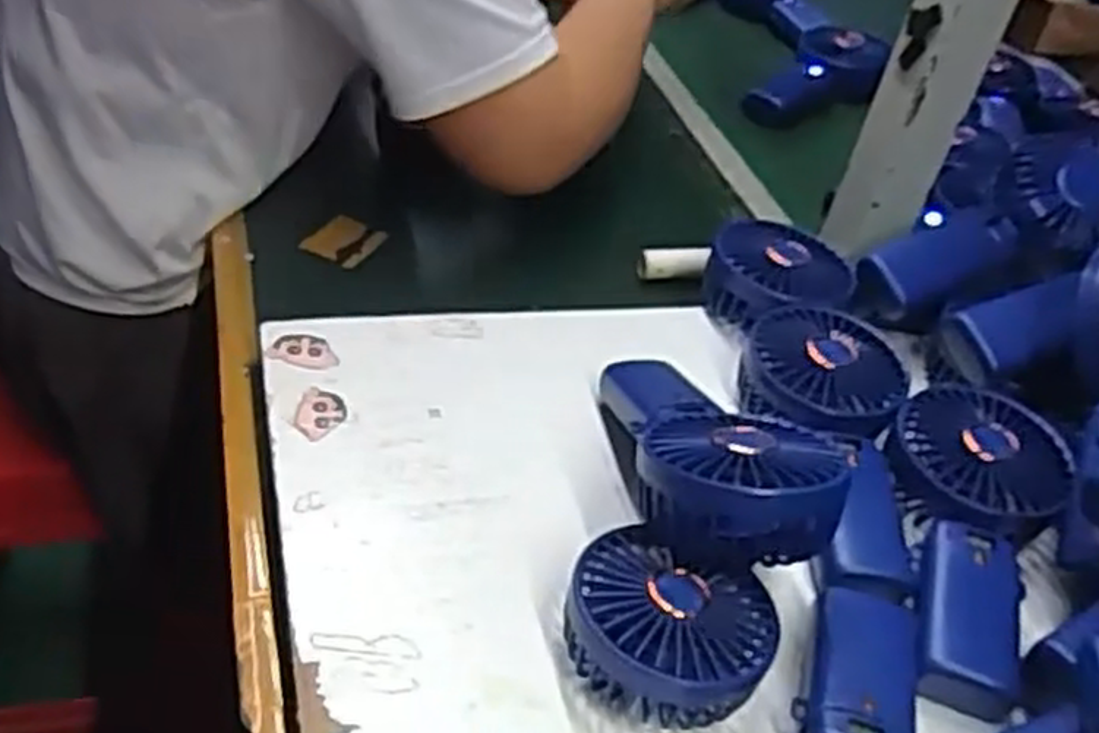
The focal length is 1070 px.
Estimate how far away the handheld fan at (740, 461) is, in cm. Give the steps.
Edge pixels: (598, 403), (842, 515)
Actual size ≈ 12.8 cm
Apparent size = √((842 - 598)² + (515 - 403)²) = 268 px
Depth = focal length · actual size / apparent size = 1070 · 12.8 / 268 = 51.1 cm
